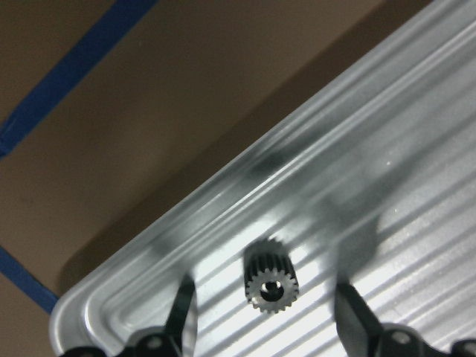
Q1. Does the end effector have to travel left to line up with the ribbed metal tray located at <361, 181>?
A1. no

